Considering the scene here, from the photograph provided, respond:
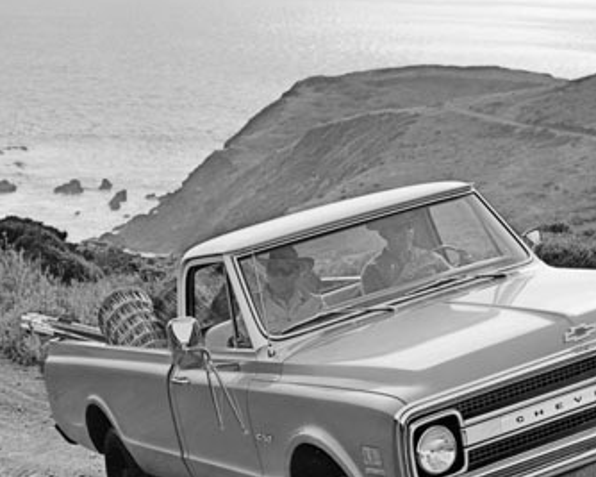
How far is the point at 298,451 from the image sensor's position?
6.27 meters

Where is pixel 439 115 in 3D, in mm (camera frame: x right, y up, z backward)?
(8349, 7242, -79738)

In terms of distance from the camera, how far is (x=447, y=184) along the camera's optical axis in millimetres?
7492

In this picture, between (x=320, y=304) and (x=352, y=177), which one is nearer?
(x=320, y=304)

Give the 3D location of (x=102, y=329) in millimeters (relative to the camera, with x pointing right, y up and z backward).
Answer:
(-1261, -589, -8807)

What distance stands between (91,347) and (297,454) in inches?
97.8

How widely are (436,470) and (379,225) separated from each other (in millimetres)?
1885

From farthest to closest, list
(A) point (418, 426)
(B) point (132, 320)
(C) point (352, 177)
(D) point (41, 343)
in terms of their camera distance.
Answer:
(C) point (352, 177)
(D) point (41, 343)
(B) point (132, 320)
(A) point (418, 426)

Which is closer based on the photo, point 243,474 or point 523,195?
point 243,474

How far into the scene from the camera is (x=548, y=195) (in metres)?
54.1

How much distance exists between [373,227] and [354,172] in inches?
2589

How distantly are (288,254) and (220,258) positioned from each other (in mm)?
352

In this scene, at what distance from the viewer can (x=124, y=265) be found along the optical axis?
2472 centimetres

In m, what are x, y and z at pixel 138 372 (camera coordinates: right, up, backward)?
(-0.92, -0.78, -7.89)

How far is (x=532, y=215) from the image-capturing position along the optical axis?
52242mm

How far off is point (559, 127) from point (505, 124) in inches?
160

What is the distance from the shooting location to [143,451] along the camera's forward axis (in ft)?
26.4

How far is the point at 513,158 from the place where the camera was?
212 ft

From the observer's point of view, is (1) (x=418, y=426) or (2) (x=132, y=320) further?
(2) (x=132, y=320)

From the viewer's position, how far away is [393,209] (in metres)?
7.15

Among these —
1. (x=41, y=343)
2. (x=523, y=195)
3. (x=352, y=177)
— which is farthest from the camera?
(x=352, y=177)

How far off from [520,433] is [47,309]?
1121 cm

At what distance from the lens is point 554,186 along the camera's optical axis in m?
55.8
